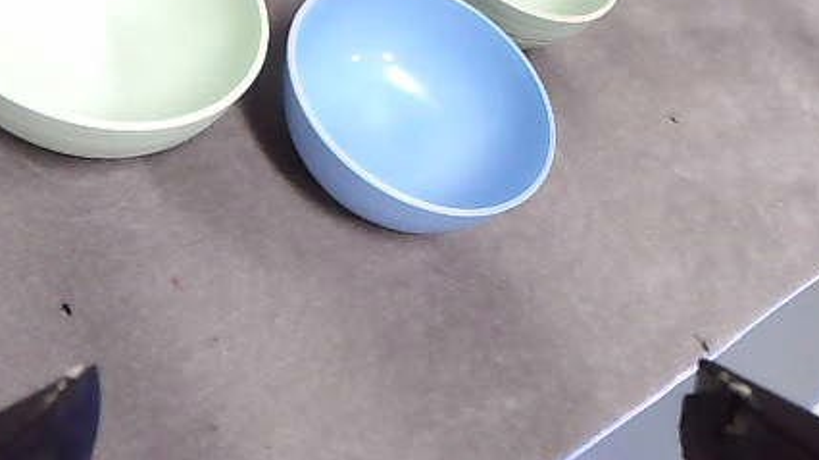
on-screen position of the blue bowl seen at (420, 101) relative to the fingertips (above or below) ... above
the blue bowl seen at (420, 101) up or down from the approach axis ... down
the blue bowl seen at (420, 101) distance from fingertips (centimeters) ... 34.3
